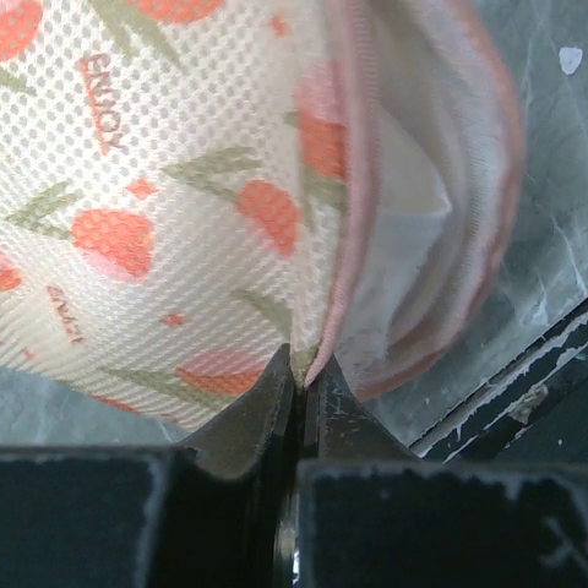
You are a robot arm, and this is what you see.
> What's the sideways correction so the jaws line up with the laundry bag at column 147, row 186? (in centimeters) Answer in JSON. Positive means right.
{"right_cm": -4.1}
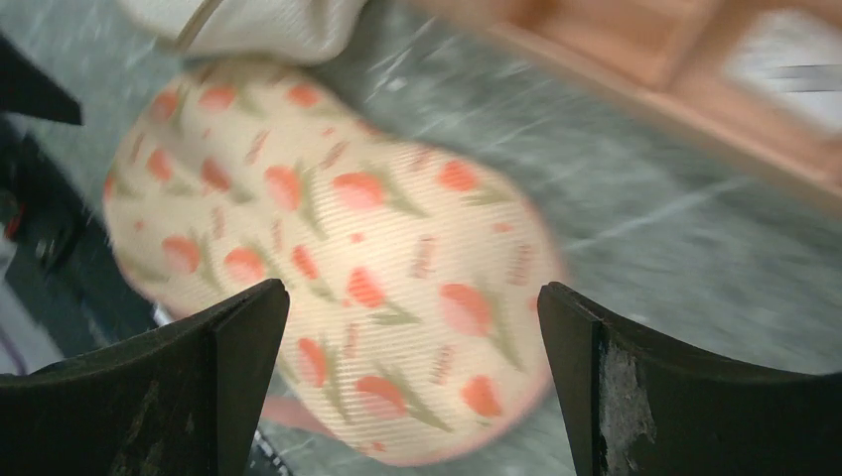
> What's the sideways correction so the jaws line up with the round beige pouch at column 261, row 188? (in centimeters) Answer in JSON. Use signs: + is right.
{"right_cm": -9.1}
